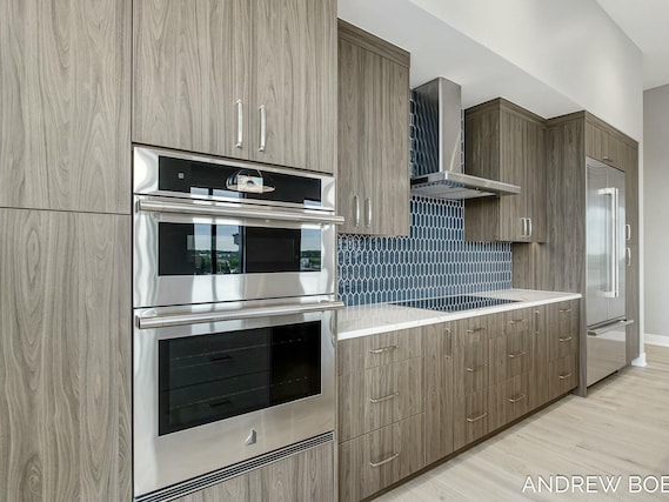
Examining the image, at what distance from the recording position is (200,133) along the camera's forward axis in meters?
1.32

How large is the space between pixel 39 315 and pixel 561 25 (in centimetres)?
378

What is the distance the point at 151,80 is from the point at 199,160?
28cm

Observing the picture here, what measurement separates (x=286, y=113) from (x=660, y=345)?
6.18m

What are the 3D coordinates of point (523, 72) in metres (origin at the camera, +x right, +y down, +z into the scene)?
(1.31, -1.24, 2.65)

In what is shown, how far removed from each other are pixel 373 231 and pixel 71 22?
1.59 meters

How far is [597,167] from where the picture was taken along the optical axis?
3584mm

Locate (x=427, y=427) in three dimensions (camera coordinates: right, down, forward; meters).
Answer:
(0.52, 0.99, 2.16)

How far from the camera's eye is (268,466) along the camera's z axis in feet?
4.83

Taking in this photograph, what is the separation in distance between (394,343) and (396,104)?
143 cm

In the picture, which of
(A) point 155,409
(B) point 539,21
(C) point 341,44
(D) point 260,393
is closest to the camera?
(A) point 155,409

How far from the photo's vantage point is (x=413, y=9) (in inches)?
77.8

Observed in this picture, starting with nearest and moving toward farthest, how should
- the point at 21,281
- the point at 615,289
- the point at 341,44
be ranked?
the point at 21,281 → the point at 341,44 → the point at 615,289

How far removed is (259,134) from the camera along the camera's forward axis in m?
1.46

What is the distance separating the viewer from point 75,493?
1.12 m

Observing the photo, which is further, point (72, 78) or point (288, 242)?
point (288, 242)

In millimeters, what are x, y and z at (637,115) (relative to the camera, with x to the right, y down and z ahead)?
(3435, -1530, 4289)

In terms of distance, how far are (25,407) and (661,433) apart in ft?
12.0

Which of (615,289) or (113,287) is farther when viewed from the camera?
(615,289)

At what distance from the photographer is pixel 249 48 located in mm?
1437

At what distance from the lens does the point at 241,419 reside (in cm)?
141

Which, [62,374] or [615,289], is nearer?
[62,374]

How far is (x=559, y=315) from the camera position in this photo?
3.22 m
